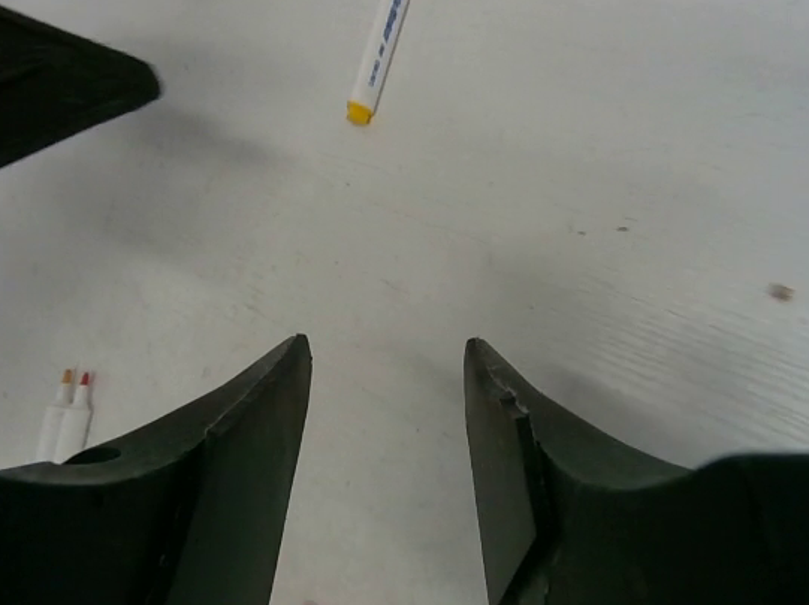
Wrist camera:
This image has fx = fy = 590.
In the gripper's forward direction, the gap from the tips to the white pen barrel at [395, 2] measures 8.1 inches.
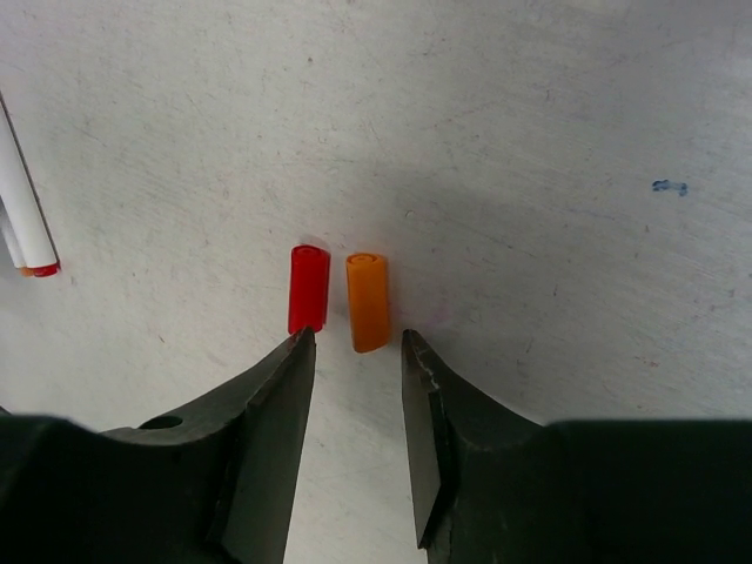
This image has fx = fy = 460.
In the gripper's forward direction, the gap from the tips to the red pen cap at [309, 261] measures 0.8 inches.
